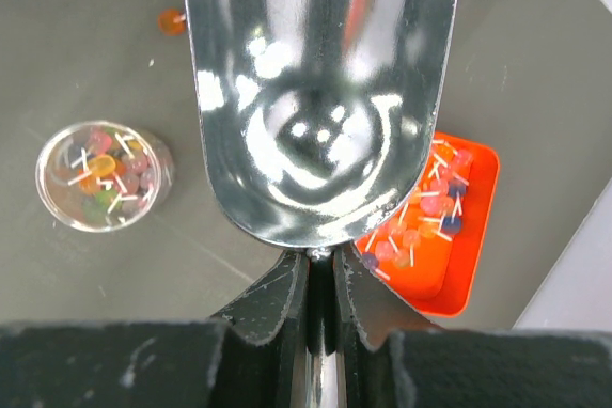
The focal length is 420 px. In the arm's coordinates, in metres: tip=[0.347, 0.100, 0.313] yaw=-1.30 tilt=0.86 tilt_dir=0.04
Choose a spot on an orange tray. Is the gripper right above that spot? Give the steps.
Orange tray: at (436, 285)
Where the gripper would land: (254, 193)
Gap right in the image ≈ 0.210 m
Gap up in the image ≈ -0.109 m
Image right, in the arm's axes = (cos(yaw), sin(yaw)) = (cos(-1.30), sin(-1.30)) = (0.267, -0.964)
Image up, in the arm's axes = (-sin(yaw), cos(yaw)) = (0.964, 0.267)
Move = gap right × image right + gap up × image up = 0.210 × (0.267, -0.964) + (-0.109) × (0.964, 0.267) = (-0.049, -0.232) m
Target = tip + move = (0.347, 0.100) + (-0.049, -0.232) = (0.298, -0.132) m
Length of the move = √((-0.049)² + (-0.232)²) = 0.237 m
Lined up (within 0.02 m)? 0.237 ≥ 0.02, so no
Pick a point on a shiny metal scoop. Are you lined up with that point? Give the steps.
Shiny metal scoop: at (319, 24)
Where the gripper would land: (254, 193)
Gap right in the image ≈ -0.011 m, ignoring height (the point only appears right of the landing spot because of the viewpoint)
Gap up in the image ≈ 0.063 m
Image right, in the arm's axes = (cos(yaw), sin(yaw)) = (cos(-1.30), sin(-1.30)) = (0.267, -0.964)
Image up, in the arm's axes = (-sin(yaw), cos(yaw)) = (0.964, 0.267)
Move = gap right × image right + gap up × image up = -0.011 × (0.267, -0.964) + 0.063 × (0.964, 0.267) = (0.058, 0.027) m
Target = tip + move = (0.347, 0.100) + (0.058, 0.027) = (0.405, 0.127) m
Length of the move = √(0.058² + 0.027²) = 0.064 m
Lined up (within 0.02 m)? 0.064 ≥ 0.02, so no
